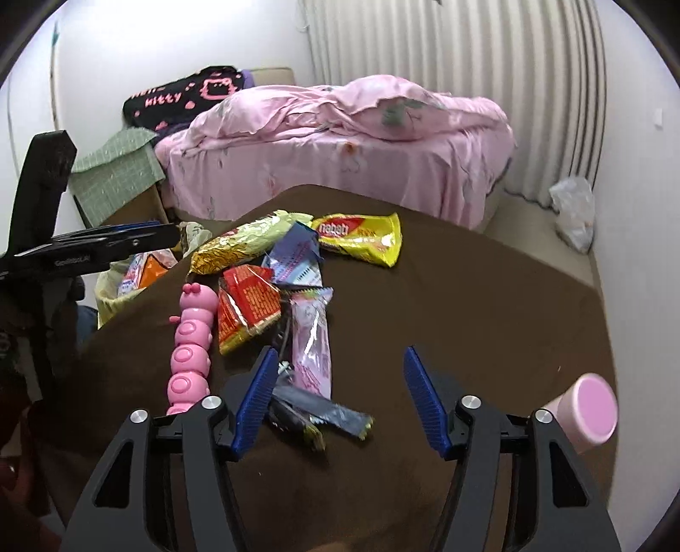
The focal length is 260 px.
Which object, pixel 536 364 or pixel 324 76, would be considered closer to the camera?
pixel 536 364

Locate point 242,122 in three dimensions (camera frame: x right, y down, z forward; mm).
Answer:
(-267, -443, 584)

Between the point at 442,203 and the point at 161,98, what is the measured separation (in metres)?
2.040

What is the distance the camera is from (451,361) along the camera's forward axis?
0.197 m

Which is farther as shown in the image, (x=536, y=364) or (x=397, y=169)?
(x=397, y=169)

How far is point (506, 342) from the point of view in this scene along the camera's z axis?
208 millimetres

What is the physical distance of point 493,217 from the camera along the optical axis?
55.20 inches

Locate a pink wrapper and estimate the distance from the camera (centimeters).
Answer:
(313,344), 18.7 centimeters

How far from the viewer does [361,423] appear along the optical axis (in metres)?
0.152

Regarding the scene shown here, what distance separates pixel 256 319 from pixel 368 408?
107 millimetres

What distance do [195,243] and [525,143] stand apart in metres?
2.182

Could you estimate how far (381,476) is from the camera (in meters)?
0.133

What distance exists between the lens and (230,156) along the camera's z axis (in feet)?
2.464

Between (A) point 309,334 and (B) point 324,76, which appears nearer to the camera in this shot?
(A) point 309,334

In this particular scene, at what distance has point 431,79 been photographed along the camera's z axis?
1.583 metres

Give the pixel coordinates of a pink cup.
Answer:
(589,408)

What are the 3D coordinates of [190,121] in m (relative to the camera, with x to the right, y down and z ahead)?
(-1.112, -1.213, 1.430)

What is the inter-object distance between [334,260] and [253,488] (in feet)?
0.764

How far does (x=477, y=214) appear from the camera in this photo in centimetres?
58.6
